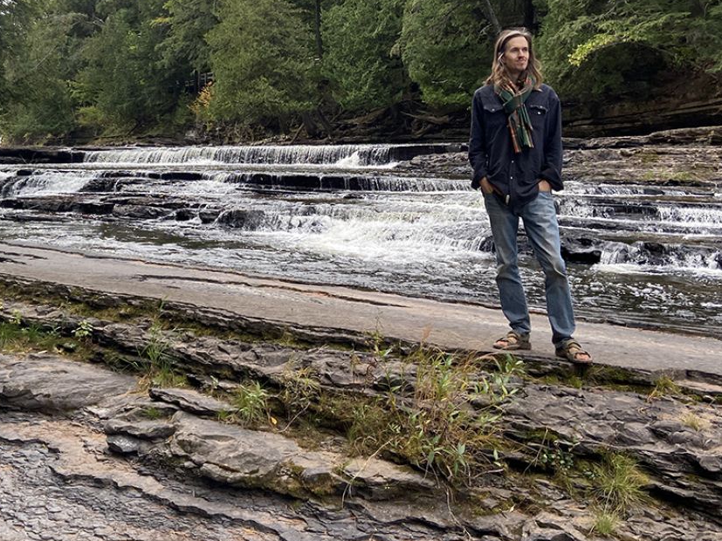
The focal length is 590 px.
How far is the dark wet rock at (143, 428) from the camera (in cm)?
323.8
